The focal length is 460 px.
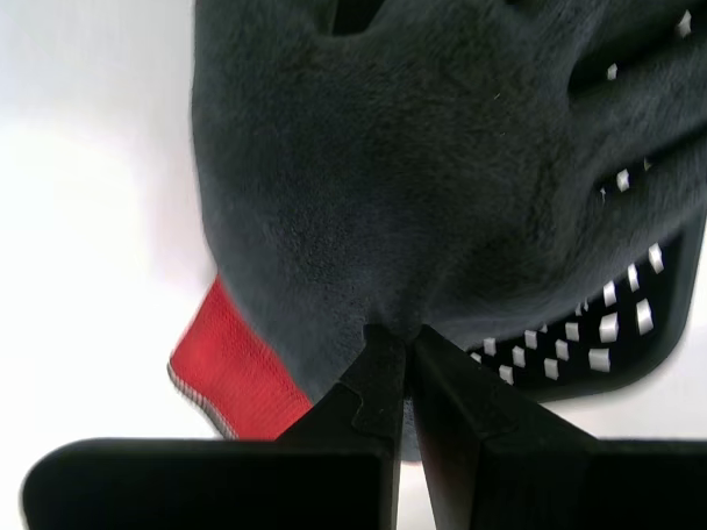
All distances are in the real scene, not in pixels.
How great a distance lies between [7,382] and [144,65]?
0.486ft

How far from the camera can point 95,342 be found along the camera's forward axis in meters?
0.189

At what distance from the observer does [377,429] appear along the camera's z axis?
0.058 m

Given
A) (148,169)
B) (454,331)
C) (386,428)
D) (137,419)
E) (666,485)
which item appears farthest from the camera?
(137,419)

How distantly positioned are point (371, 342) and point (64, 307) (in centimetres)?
15.1

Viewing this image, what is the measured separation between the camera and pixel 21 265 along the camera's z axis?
0.172 m

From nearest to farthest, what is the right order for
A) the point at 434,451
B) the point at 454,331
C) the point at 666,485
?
the point at 666,485 < the point at 434,451 < the point at 454,331

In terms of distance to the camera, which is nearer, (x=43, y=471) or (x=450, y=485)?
(x=43, y=471)

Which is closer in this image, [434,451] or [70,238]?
[434,451]

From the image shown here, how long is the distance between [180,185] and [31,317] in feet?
0.280

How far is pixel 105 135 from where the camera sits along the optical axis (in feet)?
0.490

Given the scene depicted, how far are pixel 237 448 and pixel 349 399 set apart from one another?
3.4 centimetres

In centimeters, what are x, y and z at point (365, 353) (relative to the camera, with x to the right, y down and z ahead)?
(0.2, 1.6, 8.4)

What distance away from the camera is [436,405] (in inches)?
2.99

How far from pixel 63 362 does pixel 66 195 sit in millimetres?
77

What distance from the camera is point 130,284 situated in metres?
0.180

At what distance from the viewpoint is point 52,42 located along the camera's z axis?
138 mm

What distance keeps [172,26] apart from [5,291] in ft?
0.398

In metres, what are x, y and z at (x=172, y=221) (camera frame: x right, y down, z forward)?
(-0.069, -0.017, 0.172)

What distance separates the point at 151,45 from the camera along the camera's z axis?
0.141 m

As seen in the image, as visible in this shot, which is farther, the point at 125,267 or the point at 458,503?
the point at 125,267

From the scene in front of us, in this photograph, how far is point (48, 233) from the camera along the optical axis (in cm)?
16.6

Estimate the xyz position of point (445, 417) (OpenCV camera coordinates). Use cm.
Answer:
(1.5, 2.4, 7.1)
